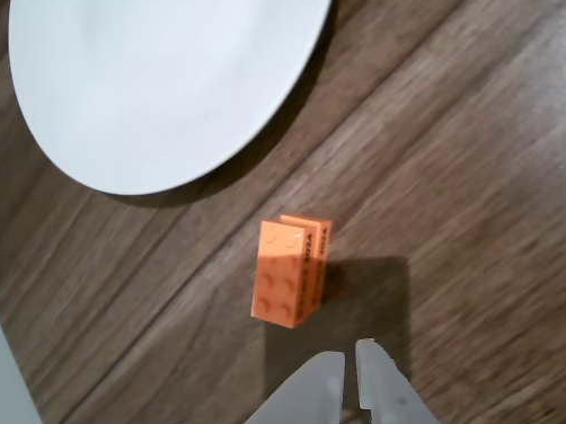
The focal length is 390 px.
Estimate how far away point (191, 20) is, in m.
0.183
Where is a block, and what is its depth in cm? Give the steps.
Pixel: (288, 272)
Edges: (284, 326), (296, 217)
Apparent size = sqrt((296 - 284)^2 + (326 - 217)^2) = 110 px
Actual size ≈ 4.0 cm
Distance = focal length * actual size / apparent size = 390 * 4.0 / 110 = 14.2 cm
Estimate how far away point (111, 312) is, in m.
0.211
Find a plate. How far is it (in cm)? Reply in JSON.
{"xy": [169, 40], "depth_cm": 18.8}
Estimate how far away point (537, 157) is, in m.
0.124
